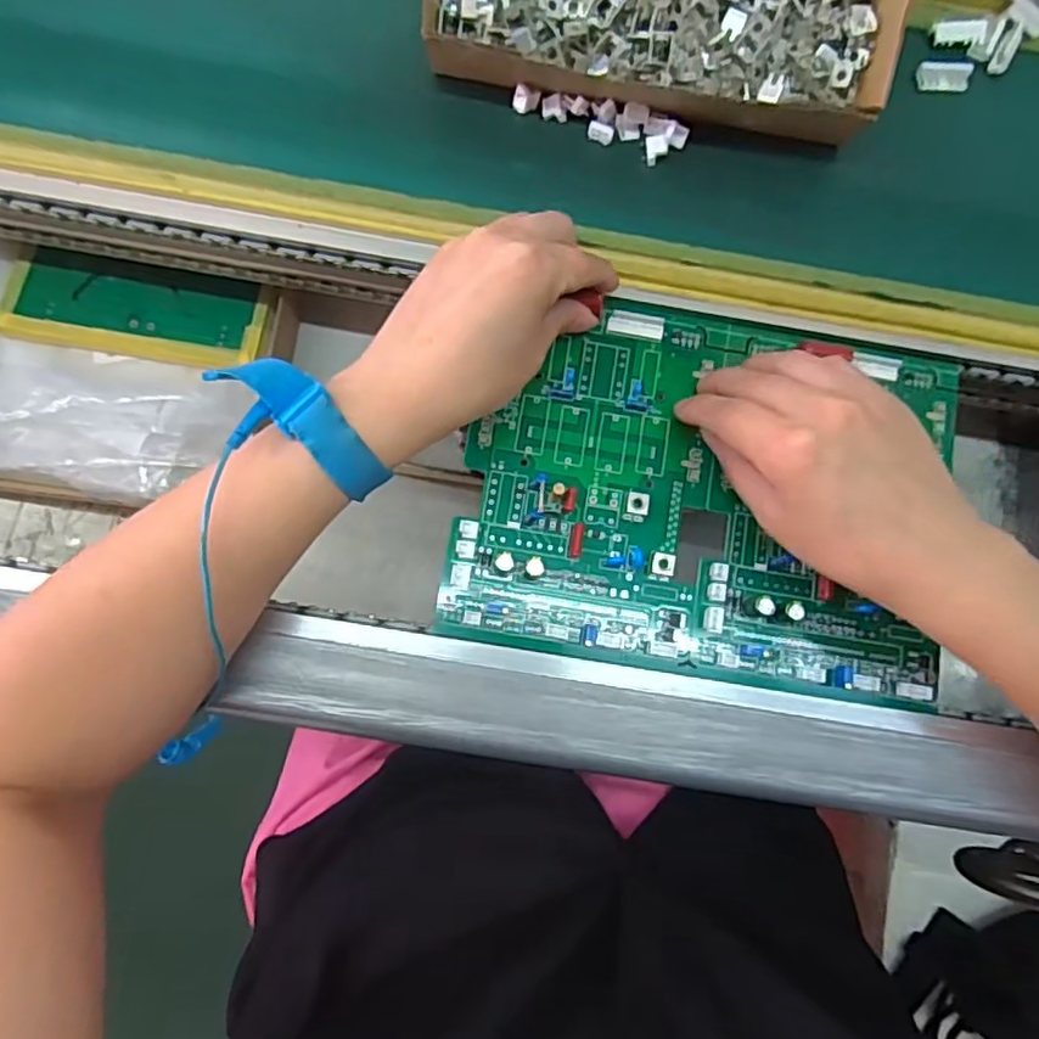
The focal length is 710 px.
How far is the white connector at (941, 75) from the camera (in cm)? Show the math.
Opposite edges: (915, 74), (970, 76)
Actual span ≈ 3.0 cm
Span in the image = sqrt((970 - 915)^2 + (76 - 74)^2) = 55 px
Distance = focal length * actual span / span in the image = 710 * 3.0 / 55 = 38.7 cm
